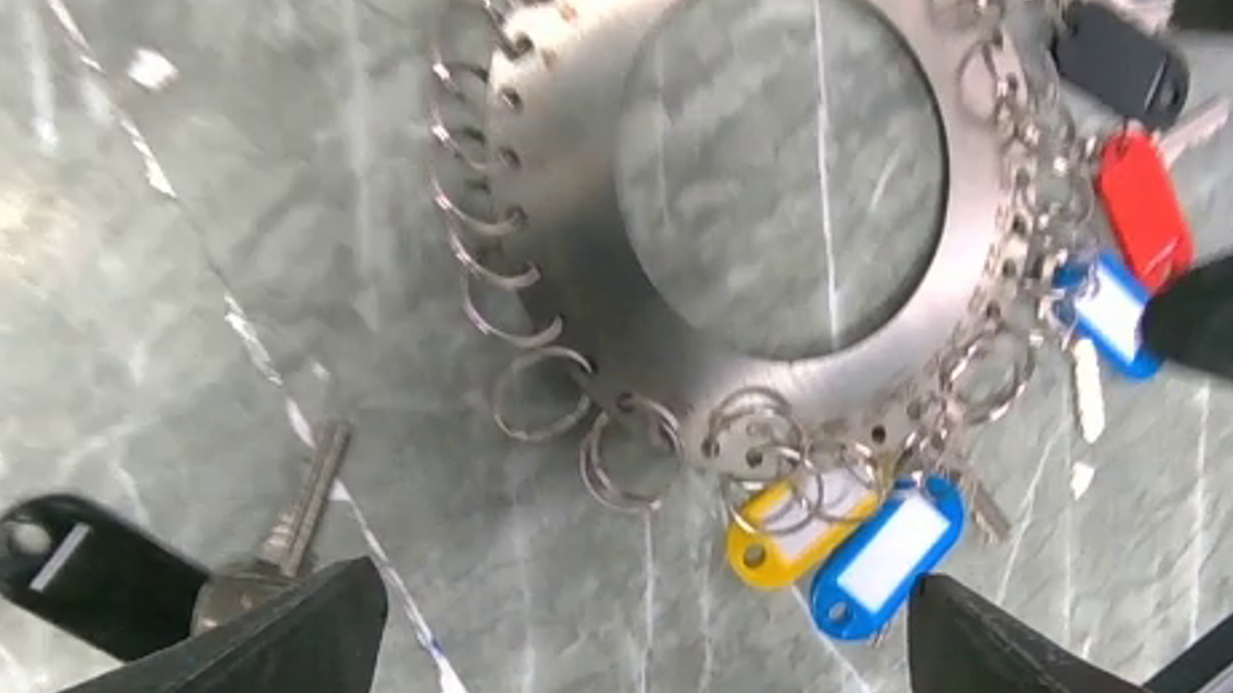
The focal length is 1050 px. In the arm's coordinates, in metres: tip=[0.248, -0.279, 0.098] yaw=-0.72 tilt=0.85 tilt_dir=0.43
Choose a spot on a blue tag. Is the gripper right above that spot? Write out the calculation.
Blue tag: pixel (865, 579)
Where the gripper would land: (488, 499)
Gap right in the image ≈ 0.093 m
Gap up in the image ≈ -0.024 m
Image right, in the arm's axes = (cos(yaw), sin(yaw)) = (cos(-0.72), sin(-0.72)) = (0.752, -0.659)
Image up, in the arm's axes = (-sin(yaw), cos(yaw)) = (0.659, 0.752)
Move = gap right · image right + gap up · image up = 0.093 · (0.752, -0.659) + (-0.024) · (0.659, 0.752) = (0.054, -0.079) m
New position = tip + move = (0.248, -0.279) + (0.054, -0.079) = (0.302, -0.358) m
Distance to move = √(0.054² + (-0.079)²) = 0.096 m
Lined up (within 0.02 m)? 0.096 ≥ 0.02, so no
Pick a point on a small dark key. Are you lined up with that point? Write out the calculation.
Small dark key: pixel (1108, 57)
Where the gripper would land: (488, 499)
Gap right in the image ≈ 0.162 m
Gap up in the image ≈ 0.108 m
Image right, in the arm's axes = (cos(yaw), sin(yaw)) = (cos(-0.72), sin(-0.72)) = (0.752, -0.659)
Image up, in the arm's axes = (-sin(yaw), cos(yaw)) = (0.659, 0.752)
Move = gap right · image right + gap up · image up = 0.162 · (0.752, -0.659) + 0.108 · (0.659, 0.752) = (0.193, -0.026) m
New position = tip + move = (0.248, -0.279) + (0.193, -0.026) = (0.441, -0.305) m
Distance to move = √(0.193² + (-0.026)²) = 0.195 m
Lined up (within 0.02 m)? 0.195 ≥ 0.02, so no
